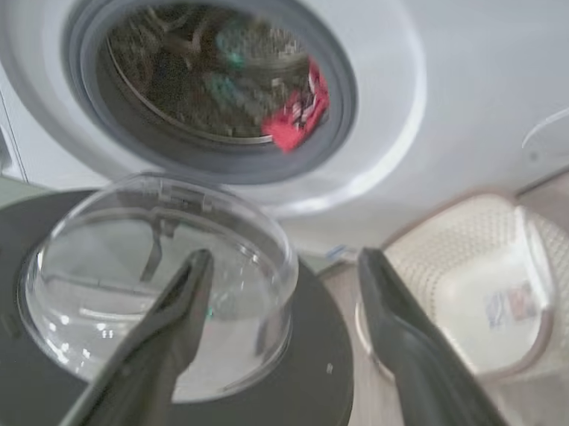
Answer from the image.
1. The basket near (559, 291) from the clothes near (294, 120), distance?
0.404 m
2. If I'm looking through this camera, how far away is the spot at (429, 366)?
0.068 m
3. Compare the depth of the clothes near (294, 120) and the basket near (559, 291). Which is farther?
the clothes
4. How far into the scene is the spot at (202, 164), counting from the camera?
0.620 m
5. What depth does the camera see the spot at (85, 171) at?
0.585 m
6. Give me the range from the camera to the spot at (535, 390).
0.492 m
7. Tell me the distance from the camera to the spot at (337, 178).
0.562 m
